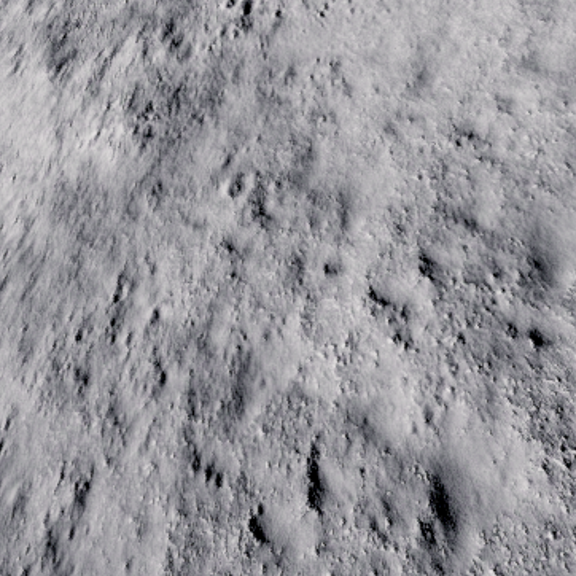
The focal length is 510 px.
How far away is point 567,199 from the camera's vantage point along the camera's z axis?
8503mm

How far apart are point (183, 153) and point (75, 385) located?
655 cm

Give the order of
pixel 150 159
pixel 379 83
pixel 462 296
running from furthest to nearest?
pixel 150 159 → pixel 379 83 → pixel 462 296

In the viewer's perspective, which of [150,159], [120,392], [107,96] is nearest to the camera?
[120,392]

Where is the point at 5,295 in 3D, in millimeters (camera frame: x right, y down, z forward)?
(-7613, 30, 15077)

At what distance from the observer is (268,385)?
968 cm

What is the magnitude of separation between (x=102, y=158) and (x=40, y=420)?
8.13 metres

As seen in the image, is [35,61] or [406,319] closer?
[406,319]

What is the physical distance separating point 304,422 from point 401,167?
5.50m

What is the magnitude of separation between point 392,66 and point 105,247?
29.1 ft

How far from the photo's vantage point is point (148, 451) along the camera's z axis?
10196 millimetres

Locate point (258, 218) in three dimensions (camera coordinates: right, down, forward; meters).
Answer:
(-0.63, -1.67, 11.83)

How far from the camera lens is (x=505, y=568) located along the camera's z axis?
6665mm

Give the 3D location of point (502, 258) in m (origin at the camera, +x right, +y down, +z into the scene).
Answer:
(3.77, -0.54, 8.57)

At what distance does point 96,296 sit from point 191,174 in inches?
153

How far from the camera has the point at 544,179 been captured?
8883 mm

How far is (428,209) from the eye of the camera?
32.0 feet

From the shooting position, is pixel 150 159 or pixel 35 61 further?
pixel 35 61

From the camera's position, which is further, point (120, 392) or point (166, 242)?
point (166, 242)

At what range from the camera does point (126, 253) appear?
13.5 m

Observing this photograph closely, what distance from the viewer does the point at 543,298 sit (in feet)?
26.1

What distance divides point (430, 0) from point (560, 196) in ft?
24.2

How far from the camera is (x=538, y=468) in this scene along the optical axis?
22.9 ft
